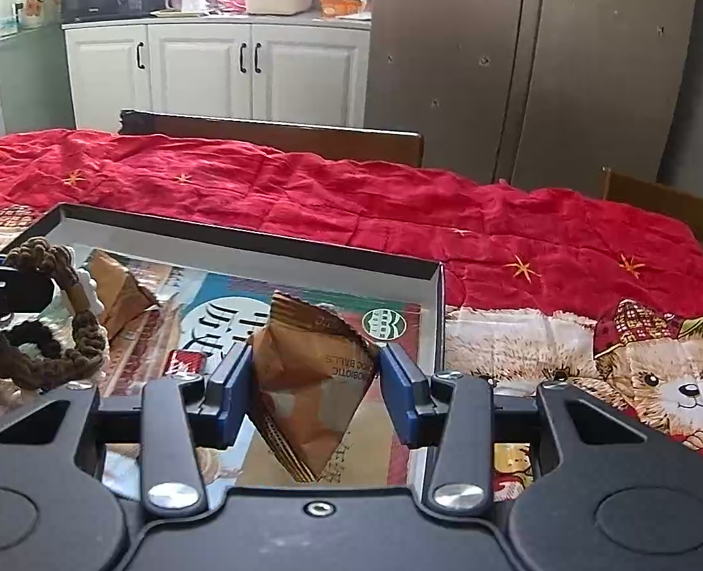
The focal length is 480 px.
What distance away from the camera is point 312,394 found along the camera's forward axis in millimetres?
128

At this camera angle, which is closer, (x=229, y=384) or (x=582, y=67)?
(x=229, y=384)

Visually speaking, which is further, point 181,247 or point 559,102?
point 559,102

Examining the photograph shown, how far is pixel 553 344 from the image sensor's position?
0.320 m

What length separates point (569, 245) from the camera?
433 millimetres

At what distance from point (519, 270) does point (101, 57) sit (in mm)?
1948

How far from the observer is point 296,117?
1695 mm

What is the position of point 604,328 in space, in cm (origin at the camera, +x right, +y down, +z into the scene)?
(19.2, 3.6, 33.3)

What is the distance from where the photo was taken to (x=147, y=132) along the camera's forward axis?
2.139 feet

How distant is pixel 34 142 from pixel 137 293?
16.79 inches

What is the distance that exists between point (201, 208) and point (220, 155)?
0.111m

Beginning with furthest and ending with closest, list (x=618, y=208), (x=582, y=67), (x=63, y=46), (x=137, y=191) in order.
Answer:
(x=63, y=46) → (x=582, y=67) → (x=618, y=208) → (x=137, y=191)

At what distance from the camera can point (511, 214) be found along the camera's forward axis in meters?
0.464

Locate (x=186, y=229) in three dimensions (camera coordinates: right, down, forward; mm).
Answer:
(-124, -41, 350)

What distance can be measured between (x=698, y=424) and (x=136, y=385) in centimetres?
36.4

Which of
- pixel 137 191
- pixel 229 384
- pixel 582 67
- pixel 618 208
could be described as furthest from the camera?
pixel 582 67

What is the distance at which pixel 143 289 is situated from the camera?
303 millimetres

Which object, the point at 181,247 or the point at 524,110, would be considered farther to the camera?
the point at 524,110

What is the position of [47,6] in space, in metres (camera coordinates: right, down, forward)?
(-1.332, -1.200, 1.568)

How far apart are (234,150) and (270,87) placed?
126.5 cm

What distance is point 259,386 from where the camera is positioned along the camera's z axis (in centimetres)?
12.6

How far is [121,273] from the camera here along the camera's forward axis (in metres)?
0.284

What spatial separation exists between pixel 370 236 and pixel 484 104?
3.189 ft
